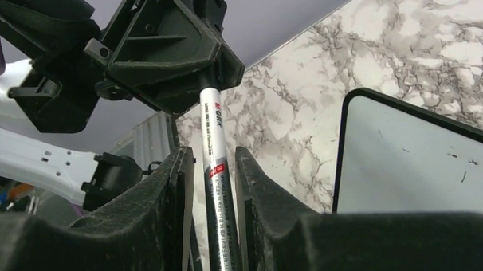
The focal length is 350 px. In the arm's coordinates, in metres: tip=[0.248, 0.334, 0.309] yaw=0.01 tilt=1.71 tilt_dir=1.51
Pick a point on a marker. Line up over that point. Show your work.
Marker: at (217, 187)
Spot straight below the gripper: (213, 152)
Error right in the image ~ 0.003 m
Error up in the image ~ -0.021 m
Image right, in the arm's axes = (cos(yaw), sin(yaw)) = (cos(0.01), sin(0.01)) = (1.000, 0.010)
Image up, in the arm's axes = (-sin(yaw), cos(yaw)) = (-0.010, 1.000)
Move = error right * image right + error up * image up = 0.003 * (1.000, 0.010) + (-0.021) * (-0.010, 1.000) = (0.003, -0.021) m
Goal = tip + move = (0.248, 0.334) + (0.003, -0.021) = (0.251, 0.313) m
Distance to move = sqrt(0.003**2 + (-0.021)**2) = 0.021 m
Already lined up (within 0.02 m)? 0.021 >= 0.02, so no
